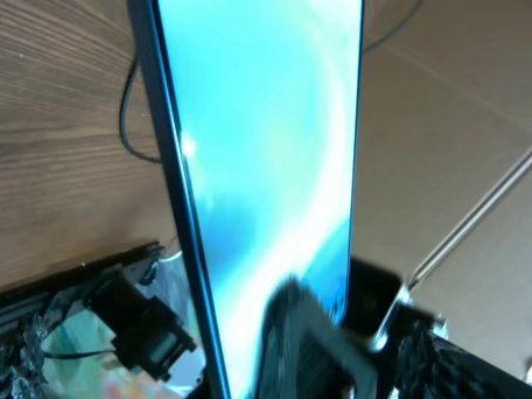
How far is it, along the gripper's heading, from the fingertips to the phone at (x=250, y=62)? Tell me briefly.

Looking down the gripper's axis, the fingertips are behind the phone at (x=250, y=62) by 2.1 centimetres.

